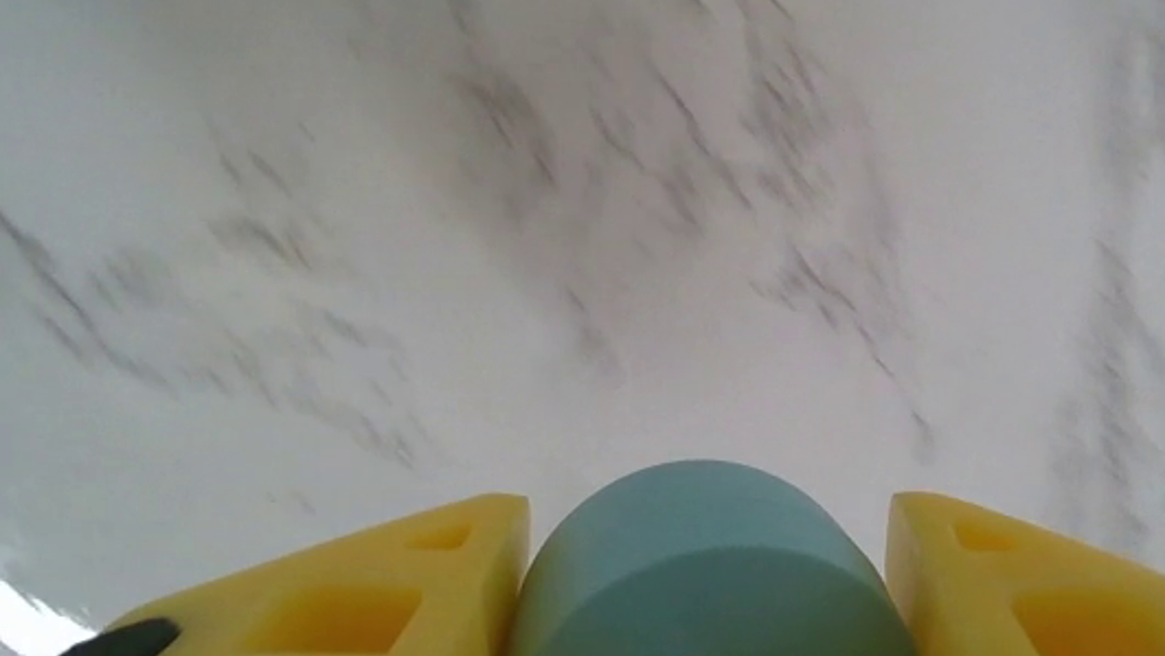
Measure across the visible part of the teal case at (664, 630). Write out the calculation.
Actual span ≈ 3.4 cm
Edges: (514, 630), (905, 630)
Span in pixels = 905 − 514 = 391 px
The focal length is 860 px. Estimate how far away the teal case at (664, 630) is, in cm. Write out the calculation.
Distance = focal length × actual span ÷ span in pixels = 860 × 3.4 ÷ 391 = 7.5 cm
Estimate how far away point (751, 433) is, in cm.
19.0
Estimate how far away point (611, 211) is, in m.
0.158
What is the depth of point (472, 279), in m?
0.149
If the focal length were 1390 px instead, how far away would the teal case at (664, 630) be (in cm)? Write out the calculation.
Distance = focal length × actual span ÷ span in pixels = 1390 × 3.4 ÷ 391 = 12.1 cm
